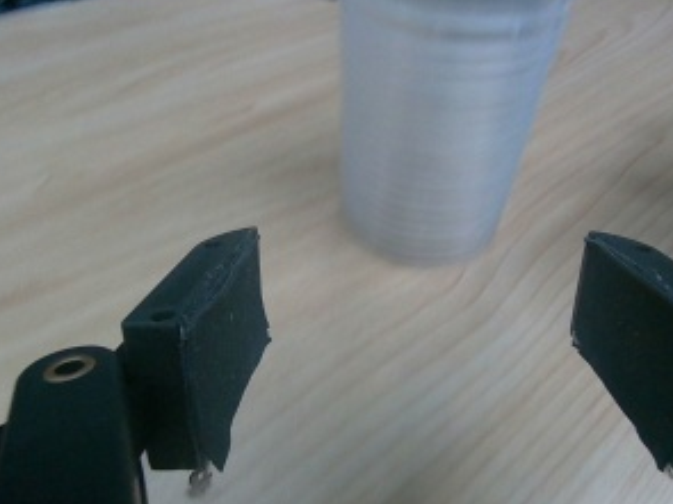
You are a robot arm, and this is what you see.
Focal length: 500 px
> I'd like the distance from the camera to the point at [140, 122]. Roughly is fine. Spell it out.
twenty-seven centimetres
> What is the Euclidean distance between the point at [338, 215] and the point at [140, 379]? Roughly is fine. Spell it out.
sixteen centimetres
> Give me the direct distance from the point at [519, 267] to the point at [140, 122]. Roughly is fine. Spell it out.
twenty-one centimetres
